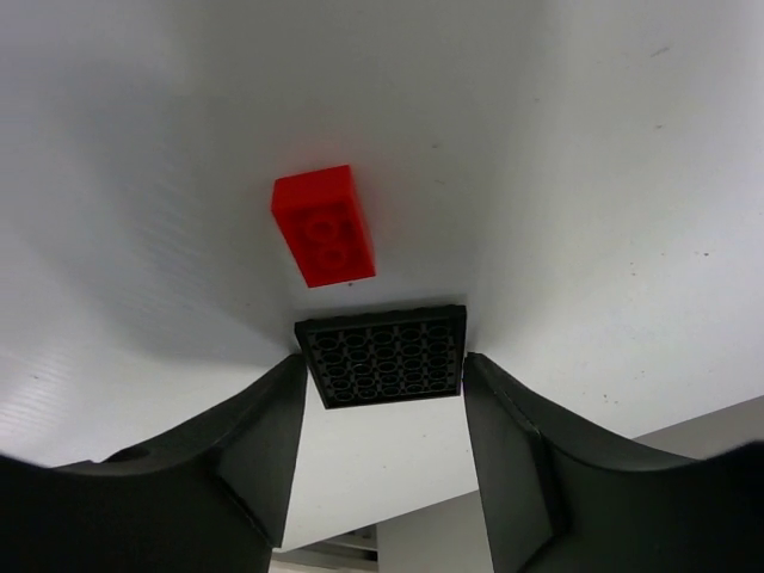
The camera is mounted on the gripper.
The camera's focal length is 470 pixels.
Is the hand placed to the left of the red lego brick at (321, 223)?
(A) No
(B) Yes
(A)

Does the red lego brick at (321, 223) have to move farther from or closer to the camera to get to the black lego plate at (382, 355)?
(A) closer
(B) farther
(B)

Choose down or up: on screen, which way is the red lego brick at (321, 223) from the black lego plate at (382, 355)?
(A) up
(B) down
(A)

